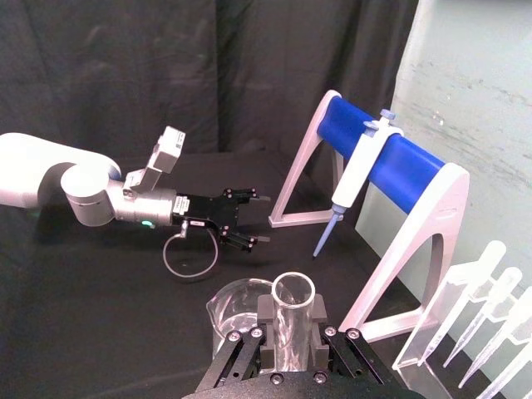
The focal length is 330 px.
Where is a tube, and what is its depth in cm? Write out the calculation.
Pixel: (293, 288)
Opposite edges: (273, 321), (311, 321)
Apparent size = 311 - 273 = 38 px
Physical size: about 1.6 cm
Depth = focal length * physical size / apparent size = 330 * 1.6 / 38 = 13.9 cm
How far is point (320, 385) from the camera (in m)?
0.097
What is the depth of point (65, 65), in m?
0.710
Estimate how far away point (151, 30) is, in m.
0.715
